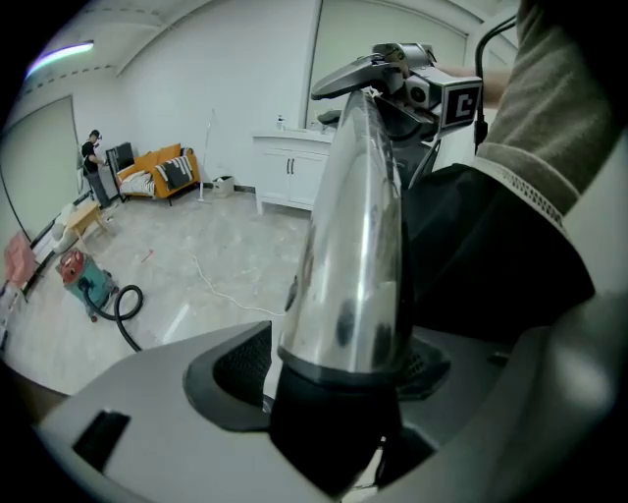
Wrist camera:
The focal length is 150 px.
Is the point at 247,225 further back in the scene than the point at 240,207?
No.
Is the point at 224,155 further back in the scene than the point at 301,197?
Yes.
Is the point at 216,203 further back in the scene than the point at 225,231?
Yes.
